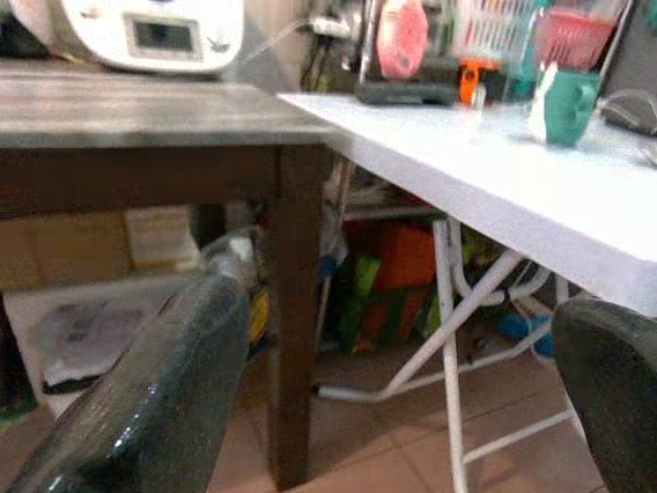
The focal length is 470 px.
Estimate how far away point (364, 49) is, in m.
0.884
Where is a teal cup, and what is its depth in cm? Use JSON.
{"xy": [571, 93], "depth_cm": 58.3}
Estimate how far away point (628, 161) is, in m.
0.593
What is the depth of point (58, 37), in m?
0.890
